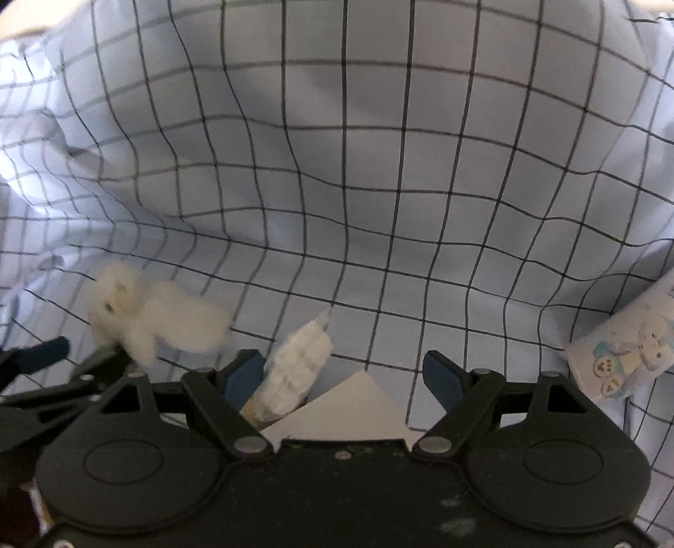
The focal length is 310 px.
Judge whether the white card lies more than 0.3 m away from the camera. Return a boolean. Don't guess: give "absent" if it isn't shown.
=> False
